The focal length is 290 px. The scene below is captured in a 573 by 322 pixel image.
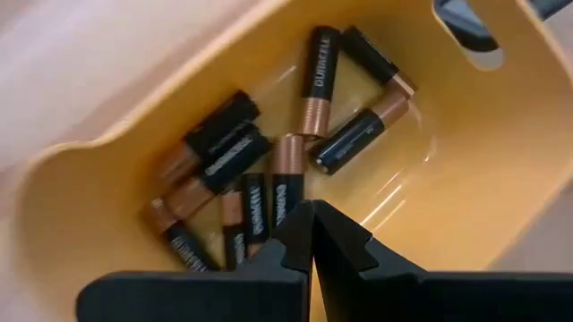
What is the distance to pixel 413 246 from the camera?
14.4 cm

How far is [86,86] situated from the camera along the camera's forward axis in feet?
0.426

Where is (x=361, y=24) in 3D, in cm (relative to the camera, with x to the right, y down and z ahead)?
(3.6, -6.9, 14.3)

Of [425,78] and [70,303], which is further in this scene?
[425,78]

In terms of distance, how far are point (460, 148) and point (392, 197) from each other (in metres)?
0.044

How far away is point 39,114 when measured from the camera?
127 millimetres

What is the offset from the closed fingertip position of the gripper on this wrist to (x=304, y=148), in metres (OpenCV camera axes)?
(-0.002, -0.026, 0.031)

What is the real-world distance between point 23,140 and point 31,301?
0.070m

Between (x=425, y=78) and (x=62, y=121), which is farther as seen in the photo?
(x=425, y=78)

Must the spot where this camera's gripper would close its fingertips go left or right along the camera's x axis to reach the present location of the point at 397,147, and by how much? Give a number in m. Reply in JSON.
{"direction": "right", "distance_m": 0.047}

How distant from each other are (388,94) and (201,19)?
9.8 cm

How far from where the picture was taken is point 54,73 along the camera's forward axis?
12.8 centimetres

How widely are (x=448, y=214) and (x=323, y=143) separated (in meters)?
0.073

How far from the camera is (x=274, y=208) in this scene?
0.136m

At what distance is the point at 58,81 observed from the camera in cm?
12.8

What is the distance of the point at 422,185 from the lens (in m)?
0.153

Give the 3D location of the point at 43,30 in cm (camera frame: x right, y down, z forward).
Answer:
(-10.9, -5.9, 12.8)

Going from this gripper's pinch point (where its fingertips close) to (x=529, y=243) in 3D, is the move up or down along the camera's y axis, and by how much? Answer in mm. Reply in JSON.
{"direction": "down", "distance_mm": 25}

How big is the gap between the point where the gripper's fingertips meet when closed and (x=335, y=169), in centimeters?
3.6

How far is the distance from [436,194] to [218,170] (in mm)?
111

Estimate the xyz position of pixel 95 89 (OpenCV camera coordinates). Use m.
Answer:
(-0.088, -0.034, 0.130)

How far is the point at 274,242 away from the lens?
0.070 meters

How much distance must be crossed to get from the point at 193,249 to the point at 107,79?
3.44 inches

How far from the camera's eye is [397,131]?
152 mm
